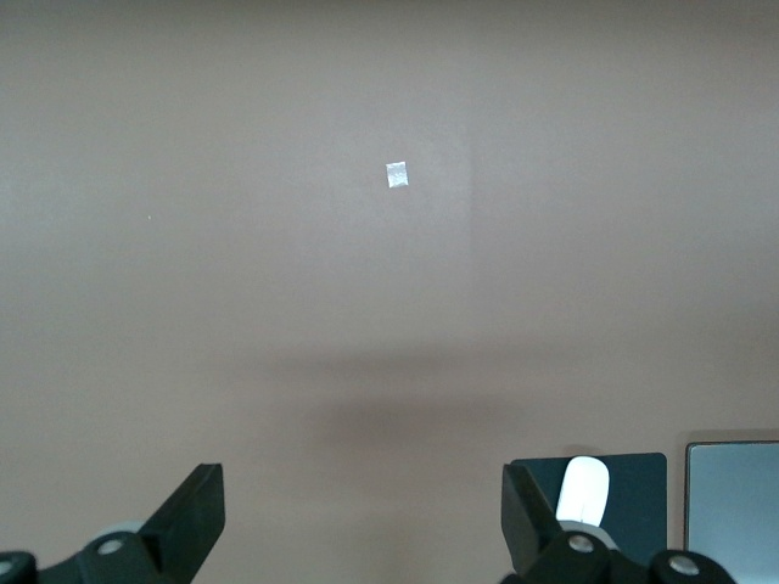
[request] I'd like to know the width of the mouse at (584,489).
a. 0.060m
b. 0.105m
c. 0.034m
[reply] a
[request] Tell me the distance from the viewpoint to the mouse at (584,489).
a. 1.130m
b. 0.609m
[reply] b
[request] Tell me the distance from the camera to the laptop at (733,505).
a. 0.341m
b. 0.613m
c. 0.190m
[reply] b
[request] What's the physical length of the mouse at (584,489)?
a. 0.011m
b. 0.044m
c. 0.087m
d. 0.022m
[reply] c
